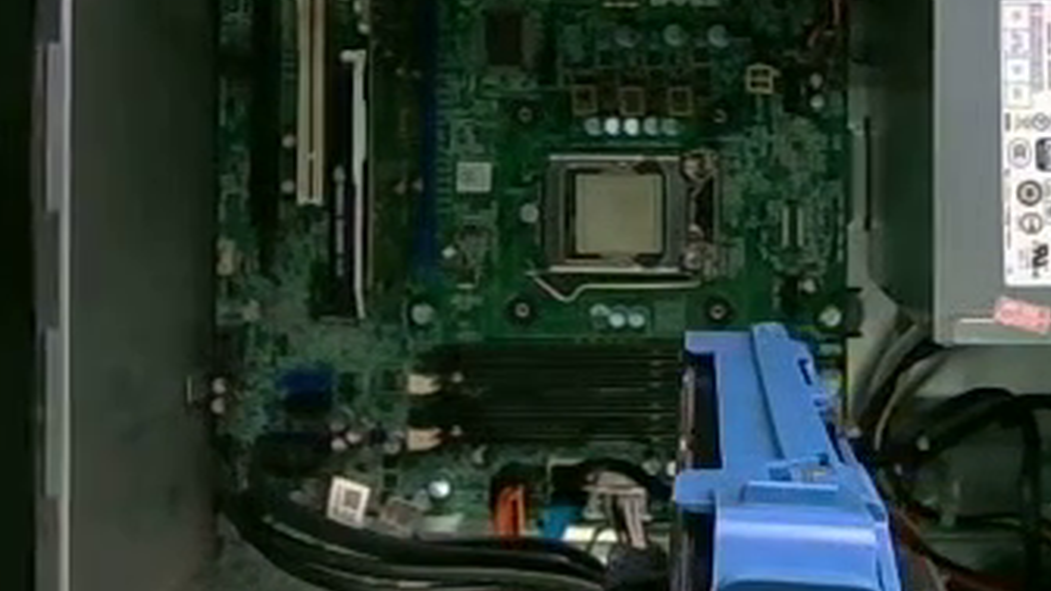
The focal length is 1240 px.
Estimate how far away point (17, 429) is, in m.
0.319
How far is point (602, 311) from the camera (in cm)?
47.1
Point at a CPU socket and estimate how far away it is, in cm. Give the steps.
Pixel: (620, 217)
Edge pixels: (542, 215), (717, 215)
Span in pixels = 717 - 542 = 175 px
Physical span: about 6.6 cm
Distance = focal length * physical span / span in pixels = 1240 * 6.6 / 175 = 46.8 cm
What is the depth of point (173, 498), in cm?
44.8
